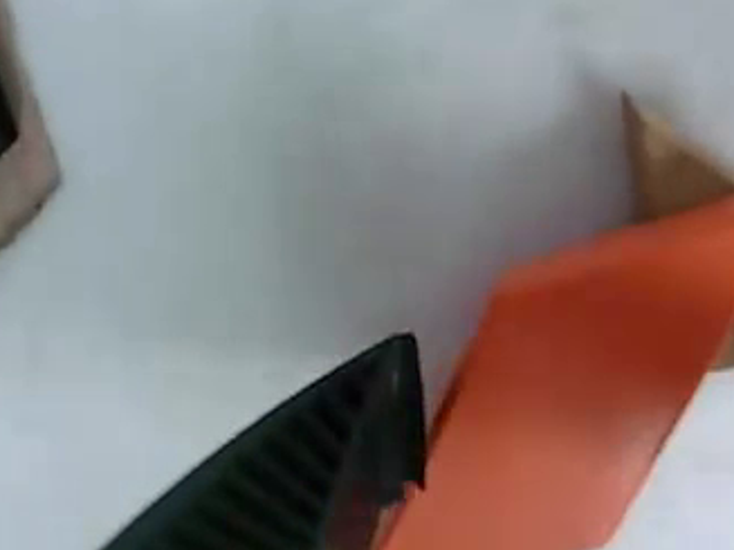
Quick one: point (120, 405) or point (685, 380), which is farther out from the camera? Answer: Point (120, 405).
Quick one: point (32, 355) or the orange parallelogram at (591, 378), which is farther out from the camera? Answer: Point (32, 355).
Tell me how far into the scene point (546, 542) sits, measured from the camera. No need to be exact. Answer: Around 0.13 m.
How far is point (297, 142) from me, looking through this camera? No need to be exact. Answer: Around 0.13 m.
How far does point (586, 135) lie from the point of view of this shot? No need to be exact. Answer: Around 0.13 m.
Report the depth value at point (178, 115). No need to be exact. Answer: Around 0.13 m.
